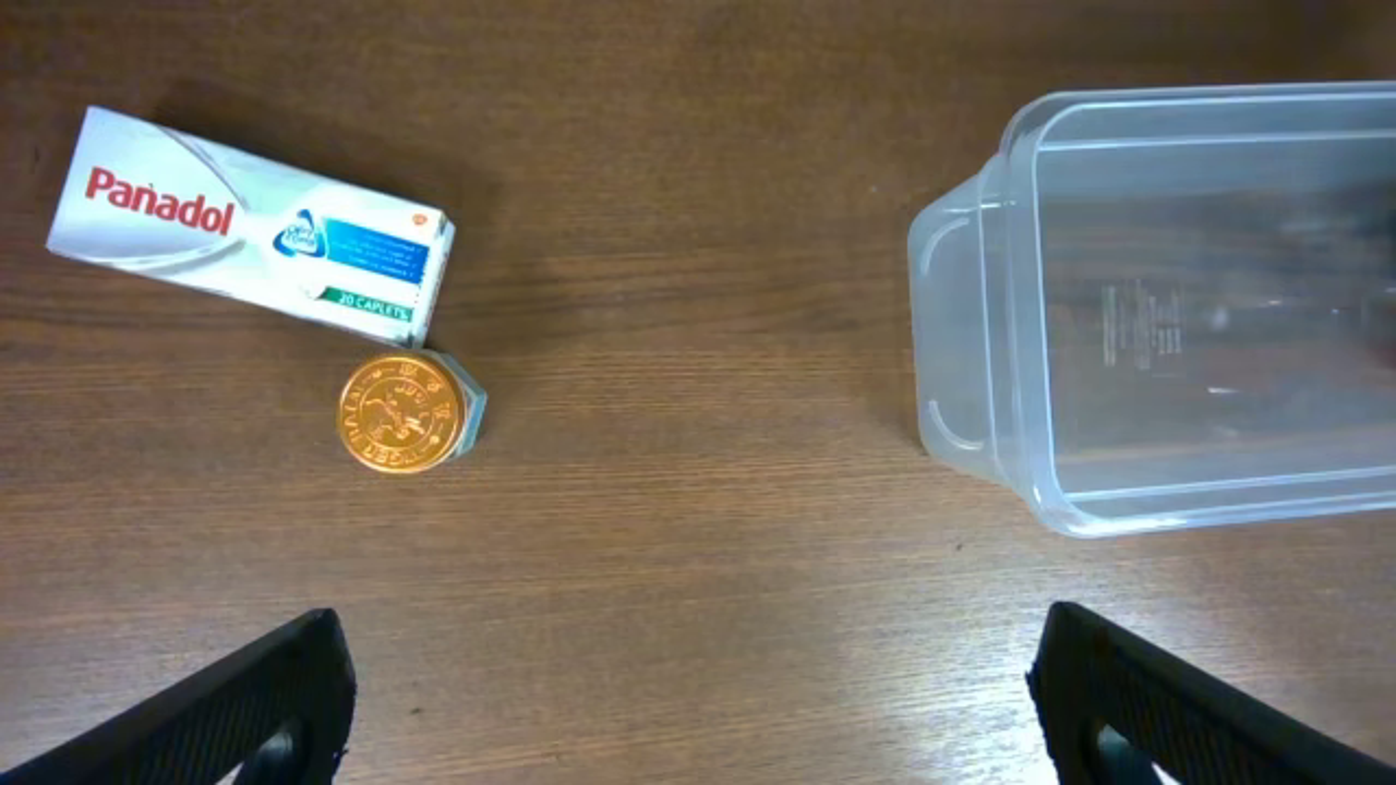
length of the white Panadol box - 12.4 cm.
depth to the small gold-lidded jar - 22.6 cm.
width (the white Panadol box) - 4.9 cm.
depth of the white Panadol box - 23.9 cm.
